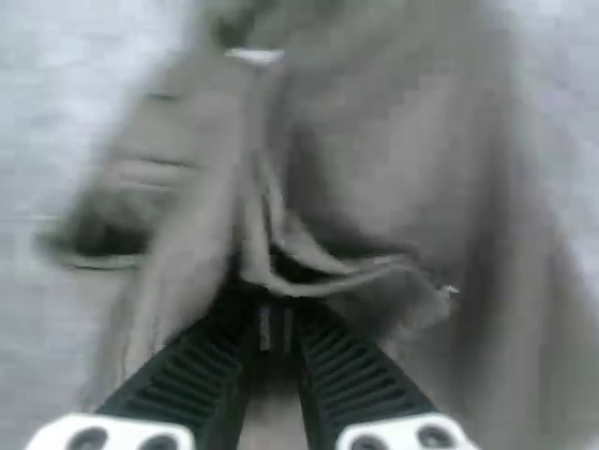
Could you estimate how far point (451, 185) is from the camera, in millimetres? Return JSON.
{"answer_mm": 121}

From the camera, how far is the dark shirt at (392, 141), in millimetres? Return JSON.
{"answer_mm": 115}

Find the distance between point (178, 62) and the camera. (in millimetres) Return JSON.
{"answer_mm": 113}

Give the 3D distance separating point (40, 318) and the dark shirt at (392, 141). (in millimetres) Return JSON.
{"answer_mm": 126}

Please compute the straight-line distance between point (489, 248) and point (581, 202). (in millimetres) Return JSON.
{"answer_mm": 35}

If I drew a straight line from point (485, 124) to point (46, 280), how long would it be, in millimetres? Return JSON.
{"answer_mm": 141}

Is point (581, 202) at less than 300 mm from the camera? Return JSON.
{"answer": true}

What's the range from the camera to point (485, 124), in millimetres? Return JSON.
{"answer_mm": 117}

